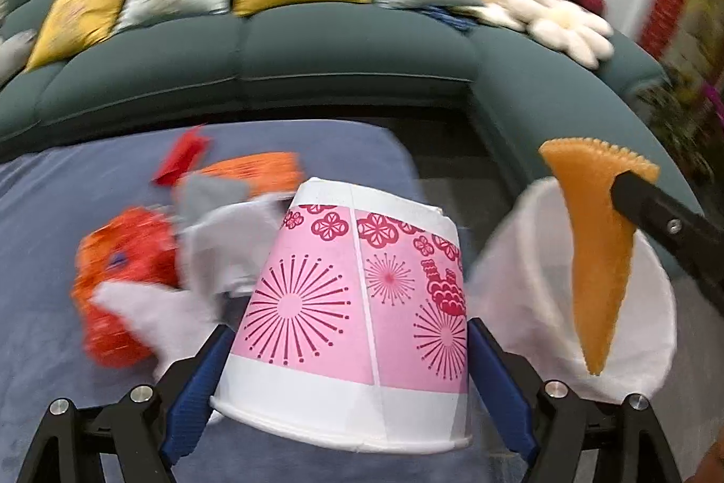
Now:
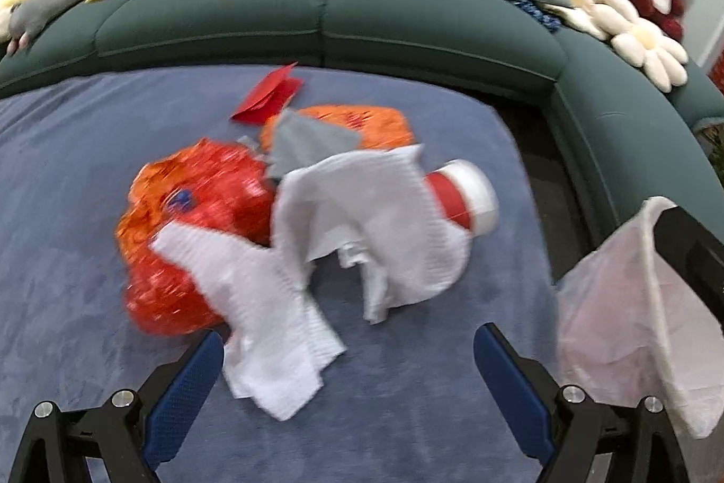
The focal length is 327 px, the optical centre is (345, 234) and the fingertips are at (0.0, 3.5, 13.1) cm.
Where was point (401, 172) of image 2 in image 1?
[261, 217]
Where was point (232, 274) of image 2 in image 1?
[153, 315]
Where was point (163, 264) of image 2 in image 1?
[105, 313]
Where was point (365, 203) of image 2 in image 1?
[243, 245]
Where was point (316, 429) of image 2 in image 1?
[242, 431]
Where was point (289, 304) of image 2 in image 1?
[203, 333]
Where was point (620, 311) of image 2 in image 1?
[508, 296]
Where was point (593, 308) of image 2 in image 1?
[492, 297]
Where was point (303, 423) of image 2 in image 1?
[231, 426]
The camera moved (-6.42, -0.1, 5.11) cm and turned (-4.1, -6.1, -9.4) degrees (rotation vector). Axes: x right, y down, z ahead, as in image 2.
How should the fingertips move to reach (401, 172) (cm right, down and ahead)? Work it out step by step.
Match in image 1: (261, 217)
Lens distortion: small
Without the rotation = (261, 217) rotated by (4.1, 6.1, 9.4) degrees = (302, 184)
Parallax in x = 302 - 401 = -99 px
Pixels from centre = 302 - 345 = -43 px
Depth = (focal length × move right - pixels from centre × move ahead) / parallax = (327 × (-6.42) - (-43) × 5.11) / (-99) = (-2099.34 - (-219.73)) / (-99) = -1879.61 / (-99) = 19.0 cm
Right of the camera = (x - centre x) × depth / focal length = (401 - 345) × 19.0 / 327 = 3.3 cm
Down from the camera = (y - centre y) × depth / focal length = (172 - 234) × 19.0 / 327 = -3.6 cm
From the fingertips = (right, down, depth) - fingertips = (3.3, -3.6, 19.0) - (0.0, 3.5, 13.1) = (3.3, -7.1, 5.9) cm
If I closed now, would that point be between the fingertips? no
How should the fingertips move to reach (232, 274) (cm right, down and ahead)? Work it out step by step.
Match in image 1: (153, 315)
Lens distortion: too large to triangulate
Depth ≈ 18.5 cm
Right of the camera ≈ -6.8 cm
Down from the camera ≈ 2.4 cm
From the fingertips = (right, down, depth) - fingertips = (-6.8, 2.4, 18.5) - (0.0, 3.5, 13.1) = (-6.8, -1.1, 5.4) cm
If I closed now, would that point be between the fingertips? no
